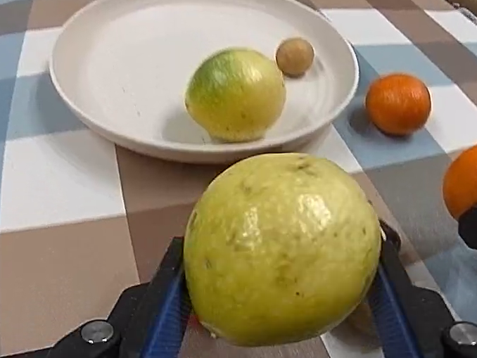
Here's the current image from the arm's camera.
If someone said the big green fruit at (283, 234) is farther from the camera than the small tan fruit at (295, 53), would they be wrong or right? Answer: wrong
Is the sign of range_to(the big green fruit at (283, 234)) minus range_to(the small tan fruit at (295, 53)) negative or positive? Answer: negative
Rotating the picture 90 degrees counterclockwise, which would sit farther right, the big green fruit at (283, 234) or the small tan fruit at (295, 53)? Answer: the big green fruit
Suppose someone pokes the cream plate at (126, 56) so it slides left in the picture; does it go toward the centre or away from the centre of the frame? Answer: away from the centre
